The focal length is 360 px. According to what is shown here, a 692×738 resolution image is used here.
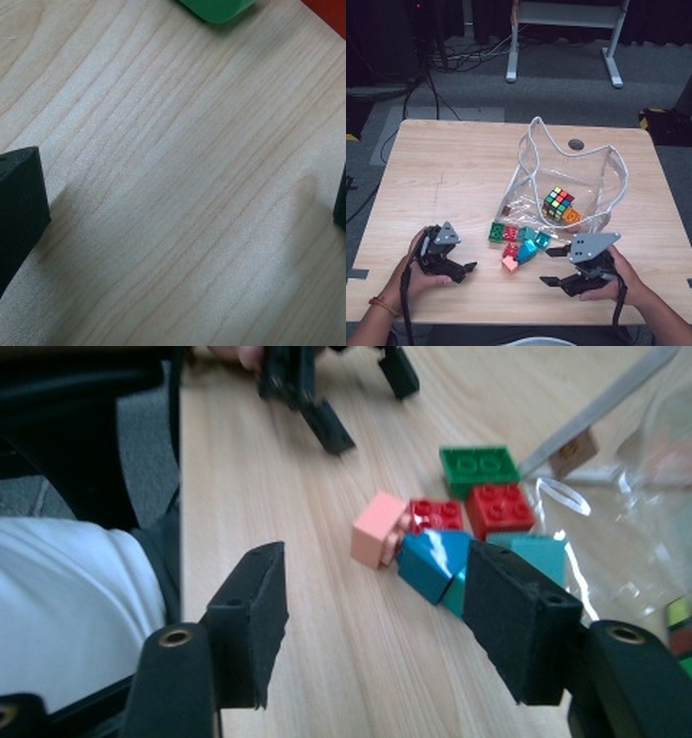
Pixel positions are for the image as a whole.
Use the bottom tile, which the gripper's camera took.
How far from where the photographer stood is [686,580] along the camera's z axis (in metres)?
0.22

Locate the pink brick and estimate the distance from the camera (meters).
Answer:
[379,527], 0.193 meters

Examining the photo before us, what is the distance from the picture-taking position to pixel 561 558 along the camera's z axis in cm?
19.5

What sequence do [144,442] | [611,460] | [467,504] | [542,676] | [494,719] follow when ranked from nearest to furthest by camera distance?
[542,676], [494,719], [467,504], [611,460], [144,442]

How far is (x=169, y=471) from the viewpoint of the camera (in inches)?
42.83

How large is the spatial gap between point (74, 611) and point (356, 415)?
0.789 ft

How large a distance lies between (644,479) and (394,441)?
190 mm

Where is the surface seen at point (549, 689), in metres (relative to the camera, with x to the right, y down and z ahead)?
(0.043, 0.031, 0.074)

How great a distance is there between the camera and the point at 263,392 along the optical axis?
0.23 metres

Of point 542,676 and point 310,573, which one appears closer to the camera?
point 542,676

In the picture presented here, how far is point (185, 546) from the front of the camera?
218 mm

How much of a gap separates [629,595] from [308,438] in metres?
0.24

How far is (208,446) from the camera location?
10.56 inches

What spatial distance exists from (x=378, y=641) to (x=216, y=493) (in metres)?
0.14

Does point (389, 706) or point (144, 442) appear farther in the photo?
point (144, 442)

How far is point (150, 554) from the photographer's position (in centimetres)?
28.2

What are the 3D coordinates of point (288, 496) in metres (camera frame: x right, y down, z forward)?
(-0.039, -0.031, 0.244)

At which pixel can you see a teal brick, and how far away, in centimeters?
(541, 550), 19.5 centimeters

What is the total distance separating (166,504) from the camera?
1013mm

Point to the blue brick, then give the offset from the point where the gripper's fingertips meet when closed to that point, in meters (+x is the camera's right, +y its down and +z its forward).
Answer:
[429,560], offset (0.035, 0.003, 0.071)
